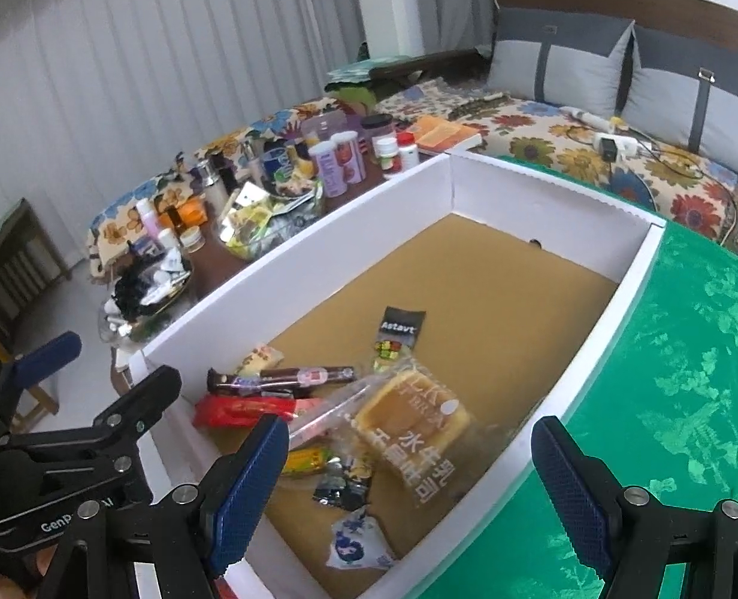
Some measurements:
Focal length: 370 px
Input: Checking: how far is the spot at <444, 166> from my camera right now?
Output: 49 centimetres
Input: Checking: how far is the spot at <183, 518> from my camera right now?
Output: 7 centimetres
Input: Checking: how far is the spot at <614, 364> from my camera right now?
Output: 30 centimetres
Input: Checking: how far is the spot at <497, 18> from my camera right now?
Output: 121 centimetres
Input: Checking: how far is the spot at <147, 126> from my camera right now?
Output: 208 centimetres
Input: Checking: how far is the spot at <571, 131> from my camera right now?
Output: 91 centimetres
